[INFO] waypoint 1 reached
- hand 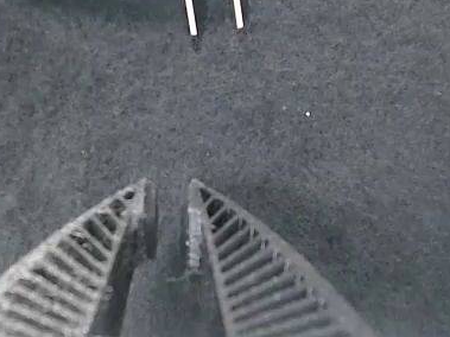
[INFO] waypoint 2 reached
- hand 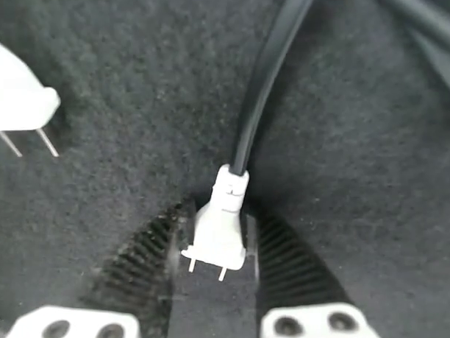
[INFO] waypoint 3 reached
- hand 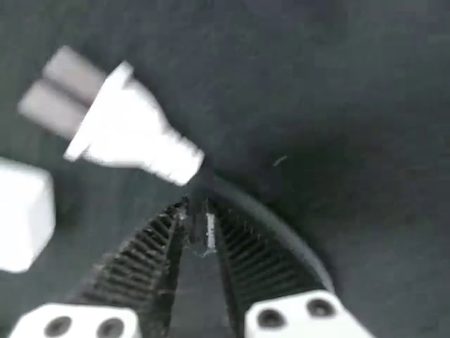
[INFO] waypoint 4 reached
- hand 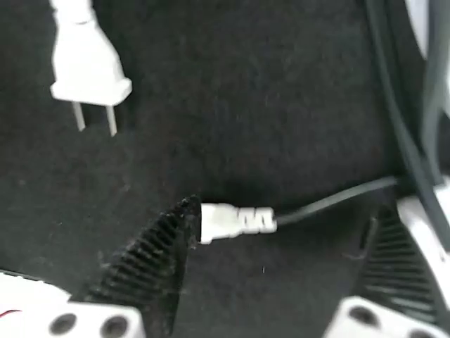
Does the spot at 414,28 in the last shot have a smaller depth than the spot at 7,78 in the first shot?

Yes.

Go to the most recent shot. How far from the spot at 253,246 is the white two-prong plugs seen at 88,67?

~0.108 metres.

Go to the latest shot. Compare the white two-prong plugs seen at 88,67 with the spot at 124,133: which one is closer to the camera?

The white two-prong plugs seen at 88,67.

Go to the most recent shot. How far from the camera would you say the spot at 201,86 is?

~0.116 metres.

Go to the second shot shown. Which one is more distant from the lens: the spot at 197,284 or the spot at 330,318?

The spot at 197,284.

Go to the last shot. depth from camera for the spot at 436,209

~0.121 metres.

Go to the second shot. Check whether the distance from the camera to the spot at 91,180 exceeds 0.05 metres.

Yes.

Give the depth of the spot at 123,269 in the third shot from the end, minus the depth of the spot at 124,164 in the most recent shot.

-0.050 metres.

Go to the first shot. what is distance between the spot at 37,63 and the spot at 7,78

~0.009 metres.

